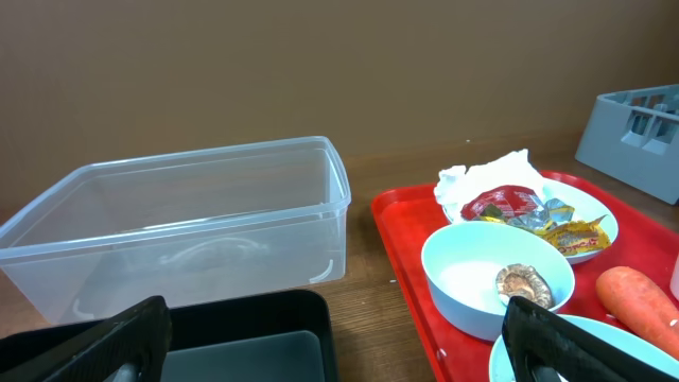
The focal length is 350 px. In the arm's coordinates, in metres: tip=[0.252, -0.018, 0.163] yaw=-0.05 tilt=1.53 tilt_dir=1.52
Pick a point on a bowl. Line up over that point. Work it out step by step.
Bowl: pixel (470, 248)
Going straight down, the gripper lands: below the picture
Offset right in the picture ≈ 0.125 m
Offset up in the picture ≈ 0.217 m
Picture right, in the arm's axes = (cos(yaw), sin(yaw)) = (cos(-0.05), sin(-0.05)) = (0.999, -0.050)
Picture up, in the arm's axes = (-sin(yaw), cos(yaw)) = (0.050, 0.999)
Move = offset right · picture right + offset up · picture up = 0.125 · (0.999, -0.050) + 0.217 · (0.050, 0.999) = (0.136, 0.211) m
New position = tip + move = (0.252, -0.018) + (0.136, 0.211) = (0.388, 0.193) m
Length of the move = √(0.136² + 0.211²) = 0.251 m
Lined up already (within 0.02 m)? 0.251 ≥ 0.02, so no
